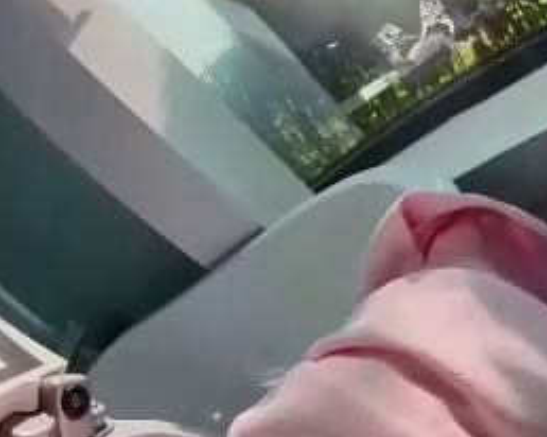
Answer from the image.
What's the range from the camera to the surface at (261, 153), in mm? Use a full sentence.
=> Seen from the camera, the surface at (261, 153) lies at a depth of 712 millimeters.
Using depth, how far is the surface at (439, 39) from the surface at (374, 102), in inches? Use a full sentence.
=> The actual distance between the surface at (439, 39) and the surface at (374, 102) is close to 8.2 inches.
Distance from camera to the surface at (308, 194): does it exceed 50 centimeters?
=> yes
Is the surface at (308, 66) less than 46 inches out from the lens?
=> yes
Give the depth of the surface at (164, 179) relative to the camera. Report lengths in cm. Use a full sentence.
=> The camera is separated from the surface at (164, 179) by 62.9 centimeters.
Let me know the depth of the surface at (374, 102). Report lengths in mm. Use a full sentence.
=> The depth of the surface at (374, 102) is 756 millimeters.
